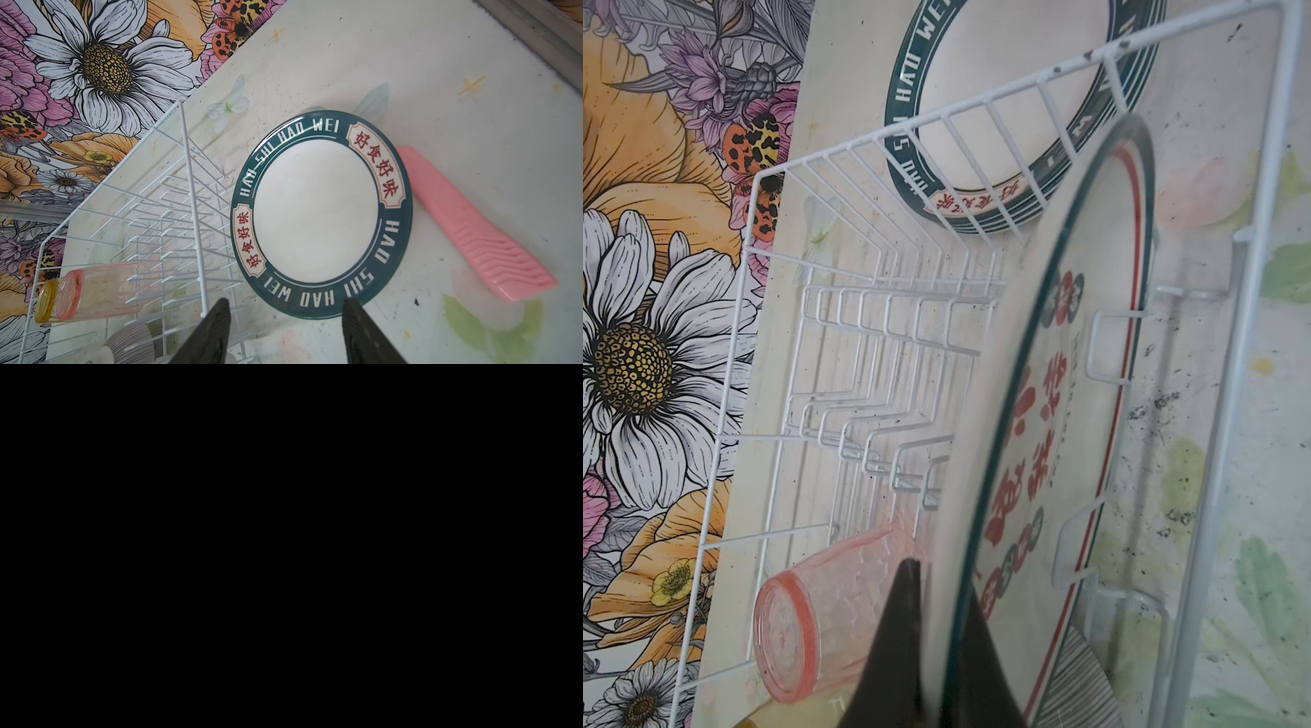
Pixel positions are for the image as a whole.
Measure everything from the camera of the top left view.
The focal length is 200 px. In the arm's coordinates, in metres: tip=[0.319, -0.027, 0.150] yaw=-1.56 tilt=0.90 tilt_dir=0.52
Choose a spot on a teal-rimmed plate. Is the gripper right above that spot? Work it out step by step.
Teal-rimmed plate: at (322, 214)
Going straight down, the gripper lands at: (347, 283)
Error right in the image ≈ -0.026 m
Error up in the image ≈ 0.063 m
Image right, in the arm's axes = (cos(yaw), sin(yaw)) = (cos(-1.56), sin(-1.56)) = (0.011, -1.000)
Image up, in the arm's axes = (-sin(yaw), cos(yaw)) = (1.000, 0.011)
Move = error right × image right + error up × image up = -0.026 × (0.011, -1.000) + 0.063 × (1.000, 0.011) = (0.063, 0.027) m
New position = tip + move = (0.319, -0.027) + (0.063, 0.027) = (0.382, 0.000) m
Distance to move = √(0.063² + 0.027²) = 0.069 m
Lined up (within 0.02 m)? 0.069 ≥ 0.02, so no
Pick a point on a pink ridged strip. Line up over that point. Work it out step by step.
Pink ridged strip: at (473, 233)
Going straight down, the gripper lands at: (347, 283)
Error right in the image ≈ 0.098 m
Error up in the image ≈ 0.038 m
Image right, in the arm's axes = (cos(yaw), sin(yaw)) = (cos(-1.56), sin(-1.56)) = (0.011, -1.000)
Image up, in the arm's axes = (-sin(yaw), cos(yaw)) = (1.000, 0.011)
Move = error right × image right + error up × image up = 0.098 × (0.011, -1.000) + 0.038 × (1.000, 0.011) = (0.039, -0.098) m
New position = tip + move = (0.319, -0.027) + (0.039, -0.098) = (0.358, -0.125) m
Distance to move = √(0.039² + (-0.098)²) = 0.105 m
Lined up before the move (within 0.02 m)? 0.105 ≥ 0.02, so no
